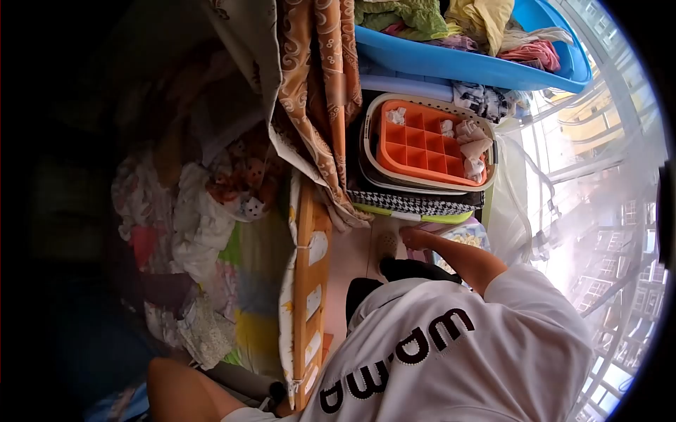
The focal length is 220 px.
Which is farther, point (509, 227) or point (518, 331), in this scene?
point (509, 227)

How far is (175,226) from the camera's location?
0.79 m

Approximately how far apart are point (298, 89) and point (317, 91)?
0.06 meters

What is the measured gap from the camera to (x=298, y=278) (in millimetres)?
561

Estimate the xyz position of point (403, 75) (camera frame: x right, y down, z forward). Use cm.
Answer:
(15.9, -37.1, 47.8)

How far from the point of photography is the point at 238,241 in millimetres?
799

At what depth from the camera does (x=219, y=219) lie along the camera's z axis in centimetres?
74.8

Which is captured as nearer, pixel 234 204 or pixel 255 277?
pixel 234 204

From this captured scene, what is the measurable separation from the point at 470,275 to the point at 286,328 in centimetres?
50.7

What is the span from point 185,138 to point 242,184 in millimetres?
502

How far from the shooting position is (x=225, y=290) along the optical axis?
79.3cm

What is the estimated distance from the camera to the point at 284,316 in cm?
56.0

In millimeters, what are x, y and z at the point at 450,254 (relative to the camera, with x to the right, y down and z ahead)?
(236, 90, 435)

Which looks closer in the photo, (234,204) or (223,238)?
(234,204)

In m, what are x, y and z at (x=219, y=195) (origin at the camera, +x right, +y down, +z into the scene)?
(-0.463, -0.071, 0.715)

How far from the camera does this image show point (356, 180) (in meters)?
0.73

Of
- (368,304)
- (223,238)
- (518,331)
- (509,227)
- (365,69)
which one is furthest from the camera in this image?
(223,238)

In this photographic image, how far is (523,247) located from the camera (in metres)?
0.59

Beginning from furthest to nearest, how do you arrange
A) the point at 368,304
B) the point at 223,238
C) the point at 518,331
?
the point at 223,238, the point at 368,304, the point at 518,331

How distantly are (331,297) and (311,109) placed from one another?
0.99 meters

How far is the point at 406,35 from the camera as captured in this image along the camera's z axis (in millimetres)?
322

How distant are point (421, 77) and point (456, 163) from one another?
0.828 ft

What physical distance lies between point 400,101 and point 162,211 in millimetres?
1131
